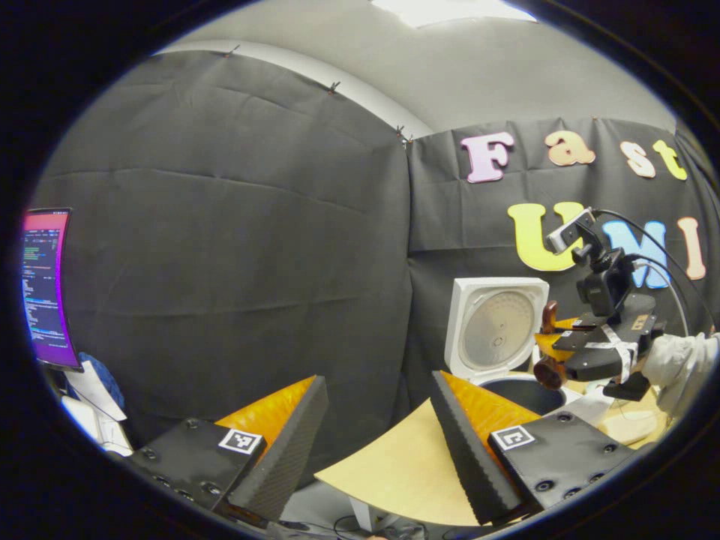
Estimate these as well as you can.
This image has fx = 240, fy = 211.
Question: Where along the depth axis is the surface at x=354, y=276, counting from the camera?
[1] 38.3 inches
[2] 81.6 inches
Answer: 1

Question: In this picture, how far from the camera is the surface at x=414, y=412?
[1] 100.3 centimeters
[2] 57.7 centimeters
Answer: 2

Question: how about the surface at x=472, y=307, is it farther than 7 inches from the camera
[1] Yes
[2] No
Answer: 1

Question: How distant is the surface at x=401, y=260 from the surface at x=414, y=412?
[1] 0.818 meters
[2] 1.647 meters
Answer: 1

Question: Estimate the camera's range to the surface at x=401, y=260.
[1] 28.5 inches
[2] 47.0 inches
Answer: 2

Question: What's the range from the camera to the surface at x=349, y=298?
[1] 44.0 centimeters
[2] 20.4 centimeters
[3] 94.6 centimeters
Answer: 3

